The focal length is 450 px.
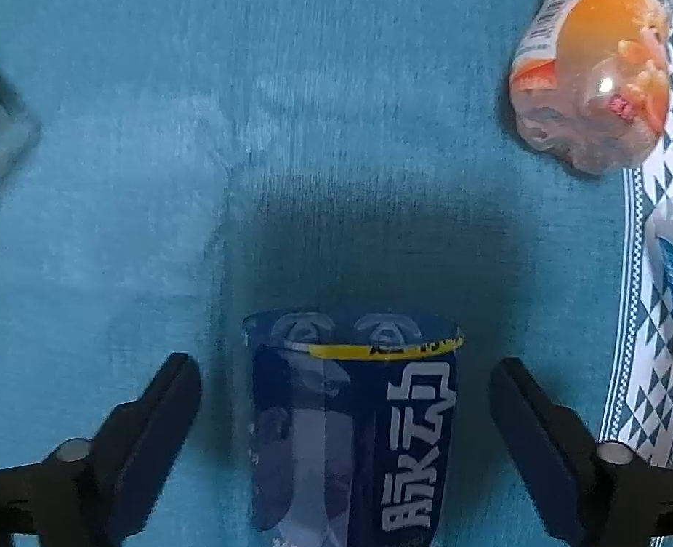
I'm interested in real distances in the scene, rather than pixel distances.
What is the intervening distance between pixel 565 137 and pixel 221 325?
145 mm

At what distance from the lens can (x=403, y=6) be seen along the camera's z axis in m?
0.16

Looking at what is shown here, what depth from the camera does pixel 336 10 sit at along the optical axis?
15.8 centimetres

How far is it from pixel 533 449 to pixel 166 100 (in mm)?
167

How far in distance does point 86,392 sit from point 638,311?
0.815 feet

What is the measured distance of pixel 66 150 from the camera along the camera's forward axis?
15.4 cm

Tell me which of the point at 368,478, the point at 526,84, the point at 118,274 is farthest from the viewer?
the point at 118,274

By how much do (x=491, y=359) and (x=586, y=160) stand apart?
0.287 ft

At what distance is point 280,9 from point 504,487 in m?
0.23

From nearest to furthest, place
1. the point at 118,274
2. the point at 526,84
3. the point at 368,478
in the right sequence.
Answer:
the point at 368,478 < the point at 526,84 < the point at 118,274

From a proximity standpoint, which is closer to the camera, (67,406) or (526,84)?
(526,84)

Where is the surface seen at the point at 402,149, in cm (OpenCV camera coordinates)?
(2.5, -4.7, 16.4)

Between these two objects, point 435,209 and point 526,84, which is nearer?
point 526,84

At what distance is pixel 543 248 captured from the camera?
171mm

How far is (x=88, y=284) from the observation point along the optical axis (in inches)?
6.24

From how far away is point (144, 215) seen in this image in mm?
159

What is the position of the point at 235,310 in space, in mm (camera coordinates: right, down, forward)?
(-37, 14, 163)

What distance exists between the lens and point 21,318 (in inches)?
6.18

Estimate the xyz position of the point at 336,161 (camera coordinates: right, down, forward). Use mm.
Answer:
(0, -41, 162)

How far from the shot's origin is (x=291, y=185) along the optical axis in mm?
162

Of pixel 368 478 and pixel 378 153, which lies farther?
pixel 378 153

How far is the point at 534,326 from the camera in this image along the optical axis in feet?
0.57
